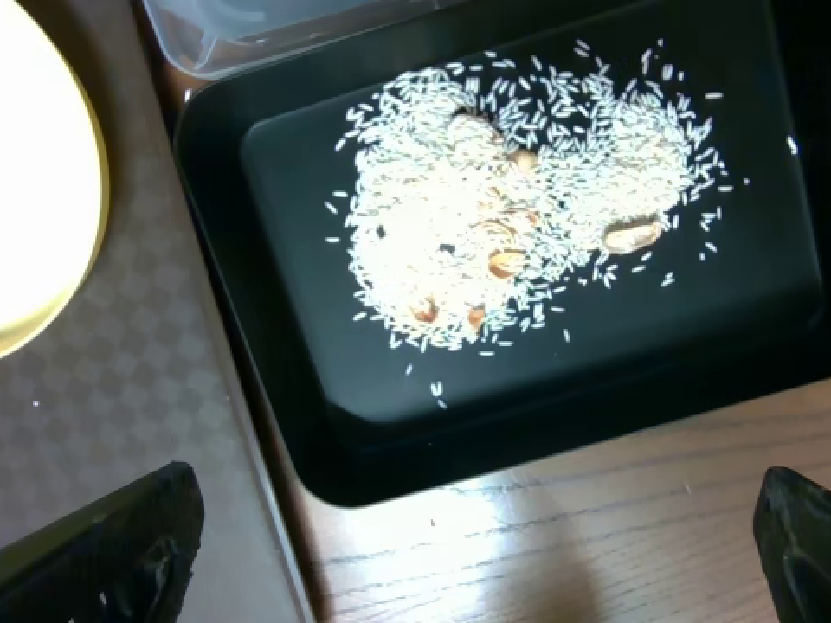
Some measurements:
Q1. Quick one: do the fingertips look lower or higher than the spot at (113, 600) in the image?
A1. higher

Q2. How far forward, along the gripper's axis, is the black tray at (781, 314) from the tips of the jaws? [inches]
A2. 6.9 inches

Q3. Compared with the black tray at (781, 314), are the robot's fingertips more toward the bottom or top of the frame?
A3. bottom

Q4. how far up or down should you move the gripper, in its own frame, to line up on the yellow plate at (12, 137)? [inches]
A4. 1.4 inches up

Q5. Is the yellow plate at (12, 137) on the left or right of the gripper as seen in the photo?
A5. left

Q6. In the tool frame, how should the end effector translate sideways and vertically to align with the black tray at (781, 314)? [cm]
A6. 15.0 centimetres to the right, then 4.4 centimetres down

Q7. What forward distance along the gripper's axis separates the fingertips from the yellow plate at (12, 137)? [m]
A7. 0.191 metres

